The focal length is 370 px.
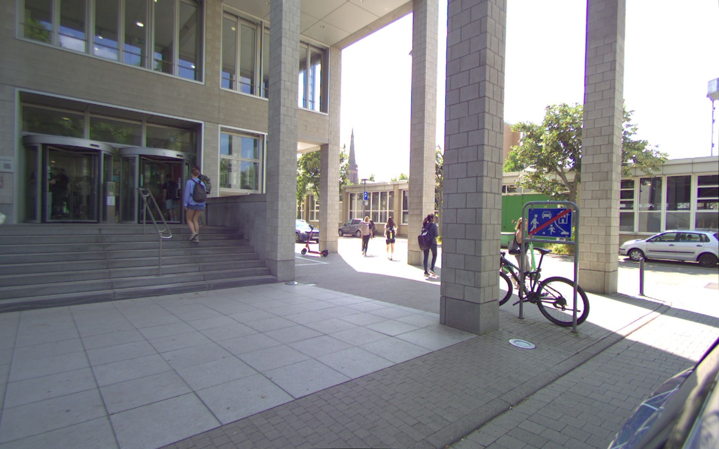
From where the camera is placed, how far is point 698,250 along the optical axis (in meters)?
15.7

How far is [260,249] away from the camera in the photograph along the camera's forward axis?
964cm

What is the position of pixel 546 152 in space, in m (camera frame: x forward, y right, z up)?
(19.77, 10.18, 3.48)

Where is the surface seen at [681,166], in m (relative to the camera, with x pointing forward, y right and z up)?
(18.92, 16.64, 2.65)

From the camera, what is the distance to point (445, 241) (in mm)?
5250

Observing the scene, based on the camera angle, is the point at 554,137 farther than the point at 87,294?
Yes

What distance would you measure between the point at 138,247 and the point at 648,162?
74.0 ft

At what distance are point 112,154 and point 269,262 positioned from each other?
732 centimetres

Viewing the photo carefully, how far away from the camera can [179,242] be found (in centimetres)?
896

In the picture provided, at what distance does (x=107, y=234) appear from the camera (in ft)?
28.2

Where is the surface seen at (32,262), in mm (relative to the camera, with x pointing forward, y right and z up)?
(7003, -6065, -776)

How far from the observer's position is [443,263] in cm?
520

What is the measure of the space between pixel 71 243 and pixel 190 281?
2.59m

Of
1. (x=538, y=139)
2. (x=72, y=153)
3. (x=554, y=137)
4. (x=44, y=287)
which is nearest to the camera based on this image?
(x=44, y=287)

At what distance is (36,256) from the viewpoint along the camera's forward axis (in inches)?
278

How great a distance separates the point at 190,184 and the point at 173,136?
30.1 feet

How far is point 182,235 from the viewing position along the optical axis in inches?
368

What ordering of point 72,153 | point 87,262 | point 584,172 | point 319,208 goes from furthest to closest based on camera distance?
point 319,208 > point 72,153 > point 584,172 > point 87,262

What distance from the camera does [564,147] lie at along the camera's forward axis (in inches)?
829

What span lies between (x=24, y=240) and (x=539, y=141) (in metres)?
22.9

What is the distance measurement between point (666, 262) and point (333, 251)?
48.4ft

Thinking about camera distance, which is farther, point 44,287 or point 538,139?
point 538,139

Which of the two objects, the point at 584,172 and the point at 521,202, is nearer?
the point at 584,172
